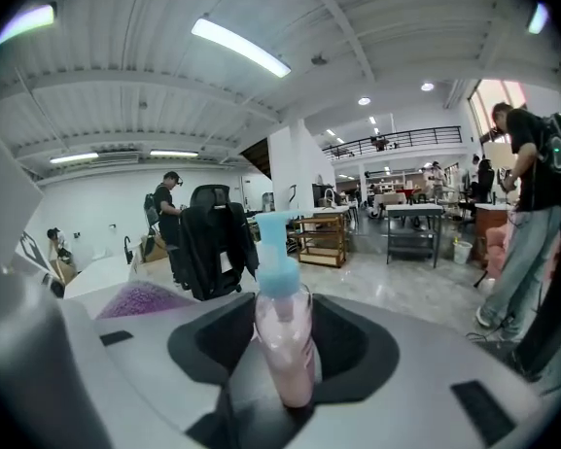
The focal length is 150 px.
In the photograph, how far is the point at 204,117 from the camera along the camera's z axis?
2442 millimetres

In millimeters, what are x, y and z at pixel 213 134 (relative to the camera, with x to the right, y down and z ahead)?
(-1604, -2143, 3004)

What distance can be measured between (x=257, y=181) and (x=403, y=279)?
524.8 centimetres

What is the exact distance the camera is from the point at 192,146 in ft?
10.83

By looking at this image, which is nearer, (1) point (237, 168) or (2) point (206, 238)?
(2) point (206, 238)

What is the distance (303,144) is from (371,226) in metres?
2.12

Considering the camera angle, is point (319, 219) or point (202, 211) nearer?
point (202, 211)

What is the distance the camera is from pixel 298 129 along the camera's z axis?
2550mm

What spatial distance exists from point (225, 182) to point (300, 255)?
3.91 metres

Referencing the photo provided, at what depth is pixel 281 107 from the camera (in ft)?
8.40

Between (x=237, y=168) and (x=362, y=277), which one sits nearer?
(x=362, y=277)

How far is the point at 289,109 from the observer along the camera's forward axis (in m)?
2.56

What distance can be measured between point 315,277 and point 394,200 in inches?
94.14

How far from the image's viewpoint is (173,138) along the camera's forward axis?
8.883ft

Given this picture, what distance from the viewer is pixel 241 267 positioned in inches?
50.03

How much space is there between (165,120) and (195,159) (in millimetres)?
1976

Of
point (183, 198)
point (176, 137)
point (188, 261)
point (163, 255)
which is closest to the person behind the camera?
point (188, 261)

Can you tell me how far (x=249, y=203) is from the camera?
5370 millimetres

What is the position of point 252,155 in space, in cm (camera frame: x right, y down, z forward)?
(-91.4, -221.7, 444.4)

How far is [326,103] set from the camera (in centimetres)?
210.7

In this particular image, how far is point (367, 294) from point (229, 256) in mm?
1361

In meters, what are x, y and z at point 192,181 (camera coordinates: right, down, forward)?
(-2.762, -1.363, 4.143)

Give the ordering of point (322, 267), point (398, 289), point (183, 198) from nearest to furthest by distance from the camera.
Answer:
point (398, 289), point (322, 267), point (183, 198)
